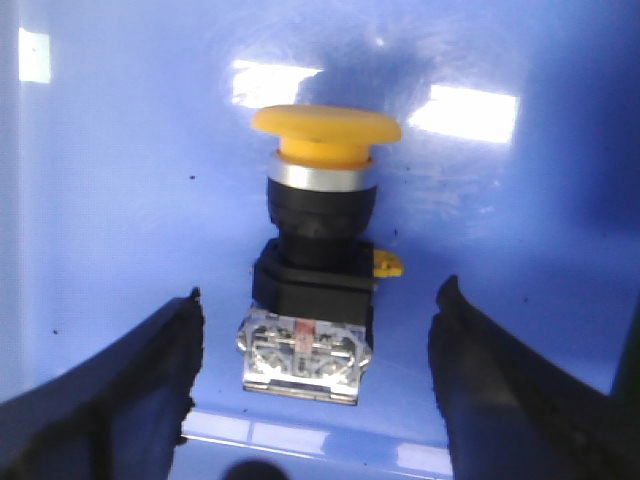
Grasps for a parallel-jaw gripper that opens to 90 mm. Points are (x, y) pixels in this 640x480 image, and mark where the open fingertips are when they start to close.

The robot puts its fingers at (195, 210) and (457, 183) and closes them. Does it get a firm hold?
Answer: Yes

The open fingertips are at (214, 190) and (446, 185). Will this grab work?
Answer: Yes

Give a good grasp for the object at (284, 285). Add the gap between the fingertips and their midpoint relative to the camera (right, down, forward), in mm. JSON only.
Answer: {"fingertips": [[228, 233], [439, 259]], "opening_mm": 64, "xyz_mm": [3, 9, 148]}

